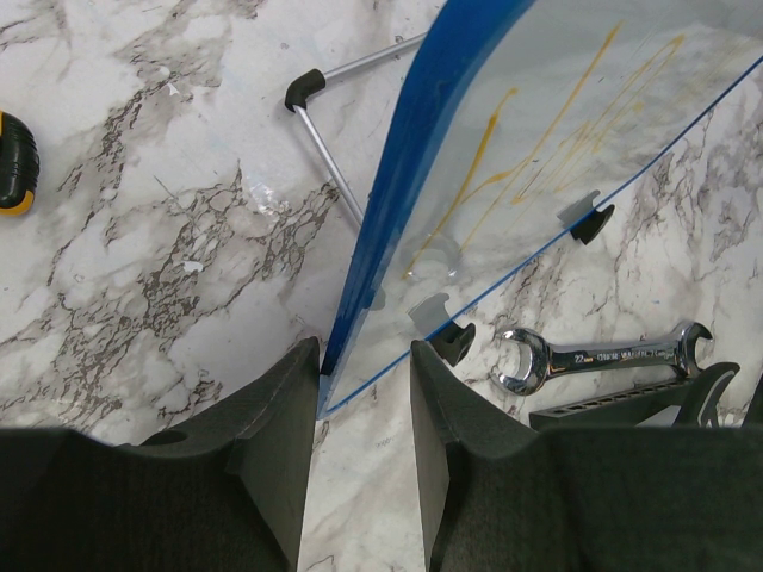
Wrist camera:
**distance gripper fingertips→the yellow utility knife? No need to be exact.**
0.16 m

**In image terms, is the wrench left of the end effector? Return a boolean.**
false

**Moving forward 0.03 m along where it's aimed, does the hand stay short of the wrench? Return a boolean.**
true

